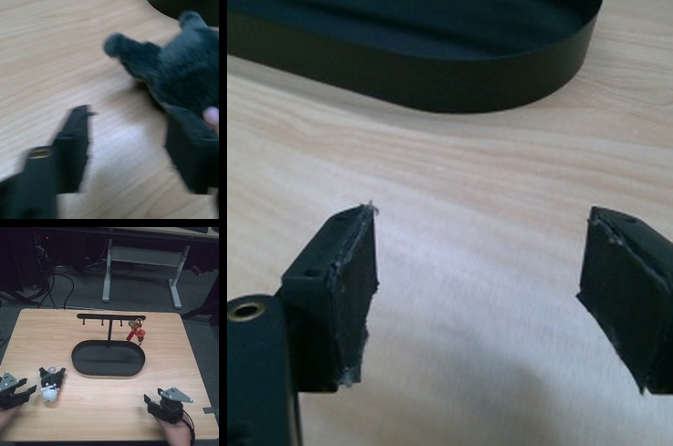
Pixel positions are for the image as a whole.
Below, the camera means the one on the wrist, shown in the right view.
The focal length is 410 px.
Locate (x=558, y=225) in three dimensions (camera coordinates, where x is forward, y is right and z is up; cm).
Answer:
(16.0, 4.3, -0.1)

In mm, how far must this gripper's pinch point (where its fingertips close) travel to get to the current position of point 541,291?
44

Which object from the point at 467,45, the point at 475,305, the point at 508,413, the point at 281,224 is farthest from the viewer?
the point at 467,45

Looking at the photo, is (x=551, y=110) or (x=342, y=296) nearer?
(x=342, y=296)

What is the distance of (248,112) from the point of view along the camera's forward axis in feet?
0.664

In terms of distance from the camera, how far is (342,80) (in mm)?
208

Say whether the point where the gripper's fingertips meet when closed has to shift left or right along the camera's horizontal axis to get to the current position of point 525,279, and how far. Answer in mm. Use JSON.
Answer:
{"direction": "right", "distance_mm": 19}

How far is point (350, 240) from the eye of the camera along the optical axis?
0.277 feet

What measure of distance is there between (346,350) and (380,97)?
0.517 feet

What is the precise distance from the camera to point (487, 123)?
0.197 m

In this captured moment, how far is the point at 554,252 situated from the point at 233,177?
0.140 metres

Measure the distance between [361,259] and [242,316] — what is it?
1.07 inches

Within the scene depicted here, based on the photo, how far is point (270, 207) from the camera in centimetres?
16.6

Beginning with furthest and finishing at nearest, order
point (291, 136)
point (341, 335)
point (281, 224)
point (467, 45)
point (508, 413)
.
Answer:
point (467, 45)
point (291, 136)
point (281, 224)
point (508, 413)
point (341, 335)

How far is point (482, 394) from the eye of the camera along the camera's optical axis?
123mm

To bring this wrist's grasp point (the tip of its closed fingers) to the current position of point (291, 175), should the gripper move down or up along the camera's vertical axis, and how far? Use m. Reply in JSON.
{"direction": "up", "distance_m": 0.027}

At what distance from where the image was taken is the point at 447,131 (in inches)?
7.61

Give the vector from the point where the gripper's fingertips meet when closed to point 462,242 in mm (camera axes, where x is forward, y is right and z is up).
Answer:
(43, -3, -1)

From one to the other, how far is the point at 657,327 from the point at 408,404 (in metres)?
0.079

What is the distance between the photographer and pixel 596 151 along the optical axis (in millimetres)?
185

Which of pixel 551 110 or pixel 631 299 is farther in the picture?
pixel 551 110

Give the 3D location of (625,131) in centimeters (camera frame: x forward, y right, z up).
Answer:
(19.3, 8.4, 4.4)

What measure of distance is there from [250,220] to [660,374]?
0.151 meters

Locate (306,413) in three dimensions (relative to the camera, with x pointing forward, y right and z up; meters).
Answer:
(0.120, -0.043, -0.057)

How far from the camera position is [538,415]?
4.72 inches

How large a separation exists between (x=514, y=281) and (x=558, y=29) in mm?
174

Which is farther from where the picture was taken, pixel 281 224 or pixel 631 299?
pixel 281 224
